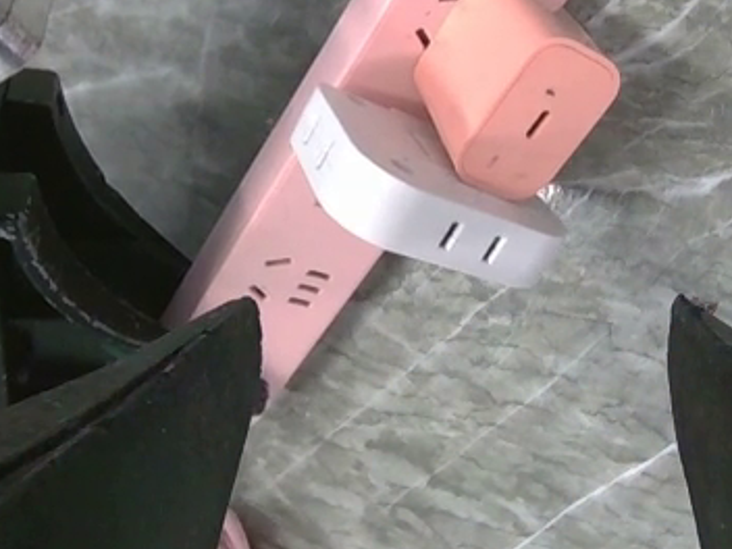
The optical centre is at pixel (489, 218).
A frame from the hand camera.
Using camera axes x right, y down, z forward, what displacement in m would take the gripper's fingertips to the pink socket strip? -> -0.058, -0.008, 0.098
Hey, could you tell me where the salmon cube plug sits relative to the gripper camera? Give me x, y, z in m, with the axes defined as x right, y down, z forward. -> 0.007, -0.032, 0.188
To reach the white adapter, what x, y, z offset in m should be added to the fingertip position? Axes are the camera's: x right, y down, z forward. -> -0.009, -0.024, 0.033
